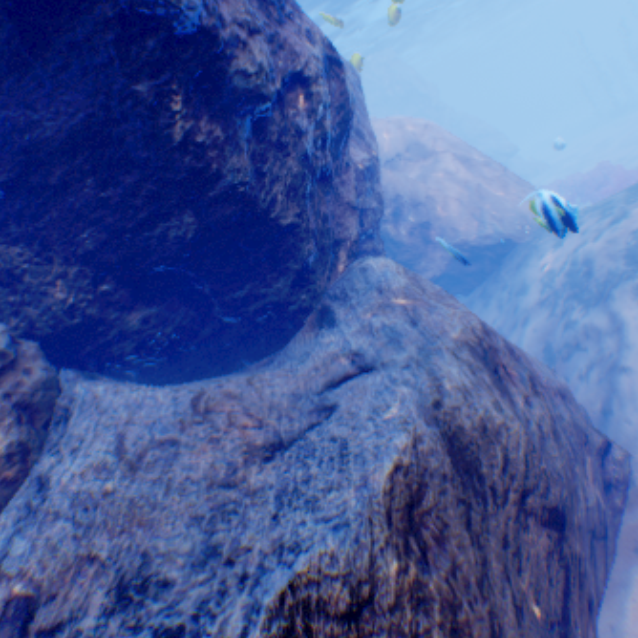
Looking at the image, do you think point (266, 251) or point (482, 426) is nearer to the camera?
point (482, 426)

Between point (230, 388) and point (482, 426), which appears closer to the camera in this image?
point (482, 426)

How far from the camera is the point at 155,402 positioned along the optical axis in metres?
4.71

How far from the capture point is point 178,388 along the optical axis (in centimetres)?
481

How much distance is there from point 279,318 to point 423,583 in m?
3.79

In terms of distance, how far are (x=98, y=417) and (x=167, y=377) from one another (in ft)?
8.41

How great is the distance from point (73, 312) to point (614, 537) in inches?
233

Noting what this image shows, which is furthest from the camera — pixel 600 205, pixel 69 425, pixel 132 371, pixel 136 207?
pixel 600 205

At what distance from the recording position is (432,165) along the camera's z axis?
15214 millimetres

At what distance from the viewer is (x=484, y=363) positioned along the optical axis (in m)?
5.10

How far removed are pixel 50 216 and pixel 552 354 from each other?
25.7 ft

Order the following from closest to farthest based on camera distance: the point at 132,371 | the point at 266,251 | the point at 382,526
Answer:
the point at 382,526 → the point at 266,251 → the point at 132,371

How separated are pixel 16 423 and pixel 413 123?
14.4 metres

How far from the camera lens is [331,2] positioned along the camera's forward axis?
2602cm

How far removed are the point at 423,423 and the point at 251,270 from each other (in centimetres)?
286

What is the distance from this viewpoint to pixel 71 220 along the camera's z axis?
16.3 ft

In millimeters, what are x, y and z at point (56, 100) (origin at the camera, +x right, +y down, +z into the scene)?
(-1913, -1599, 4235)

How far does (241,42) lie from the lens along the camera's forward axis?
14.2 ft

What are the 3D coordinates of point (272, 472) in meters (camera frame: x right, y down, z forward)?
(-0.27, 0.85, 3.72)

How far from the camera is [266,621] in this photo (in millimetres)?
2523

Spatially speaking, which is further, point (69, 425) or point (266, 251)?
point (266, 251)

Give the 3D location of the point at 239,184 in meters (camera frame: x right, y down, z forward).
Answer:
(-0.66, -1.14, 4.97)

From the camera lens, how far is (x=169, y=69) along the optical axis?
13.6 ft
